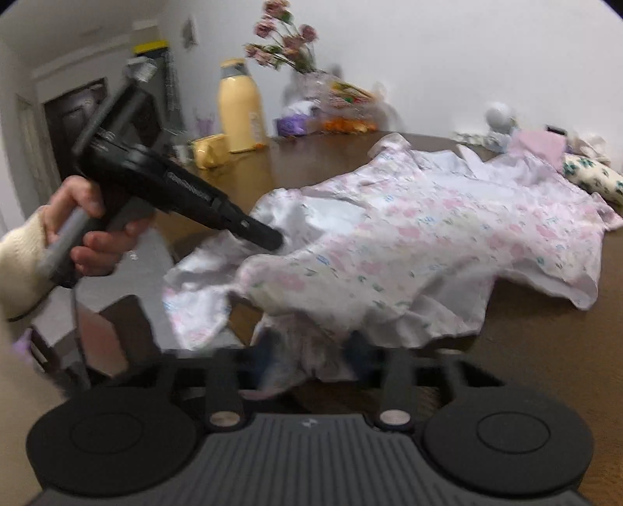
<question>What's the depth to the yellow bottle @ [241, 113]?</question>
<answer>About 773 millimeters</answer>
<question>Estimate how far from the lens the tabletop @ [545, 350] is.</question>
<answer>About 131 millimeters</answer>
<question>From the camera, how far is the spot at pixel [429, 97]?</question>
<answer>About 719 millimeters</answer>
